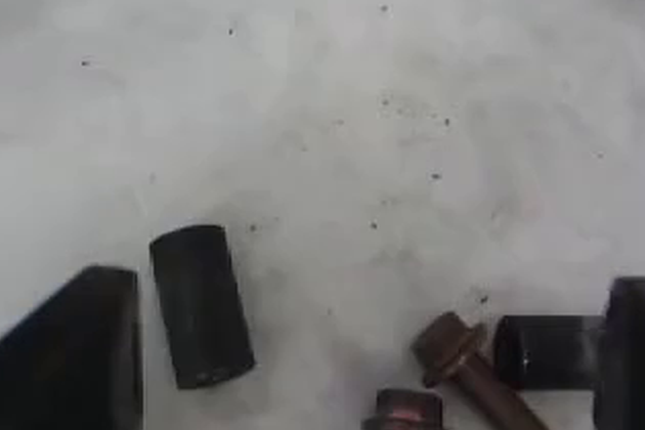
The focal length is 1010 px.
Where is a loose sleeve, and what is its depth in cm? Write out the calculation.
Pixel: (201, 306)
Edges: (186, 228), (217, 383)
Size in the image = sqrt((217 - 186)^2 + (383 - 228)^2) = 158 px
Physical size ≈ 3.5 cm
Depth = focal length * physical size / size in the image = 1010 * 3.5 / 158 = 22.4 cm
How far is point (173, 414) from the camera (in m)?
0.225
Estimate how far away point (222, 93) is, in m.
0.264
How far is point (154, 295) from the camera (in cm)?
23.6
